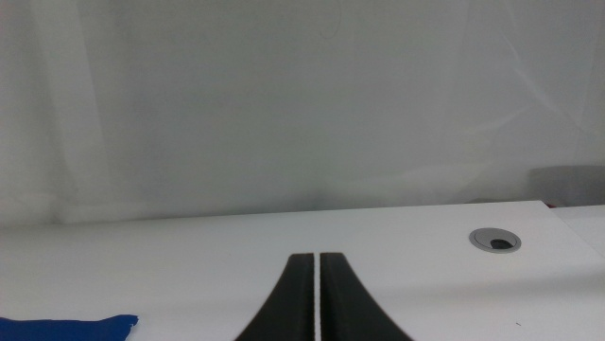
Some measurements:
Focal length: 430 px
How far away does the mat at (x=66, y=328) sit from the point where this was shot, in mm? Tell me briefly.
Close to 393 mm.
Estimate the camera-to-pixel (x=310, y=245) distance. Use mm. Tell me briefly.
Its depth is about 516 mm.
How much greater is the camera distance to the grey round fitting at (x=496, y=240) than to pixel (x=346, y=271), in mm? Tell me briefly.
405 mm behind.
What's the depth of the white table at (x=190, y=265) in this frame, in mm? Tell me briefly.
It's about 487 mm away.
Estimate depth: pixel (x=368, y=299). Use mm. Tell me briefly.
Roughly 89 mm from the viewpoint.
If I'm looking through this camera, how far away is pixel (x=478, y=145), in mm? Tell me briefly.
Maybe 609 mm.
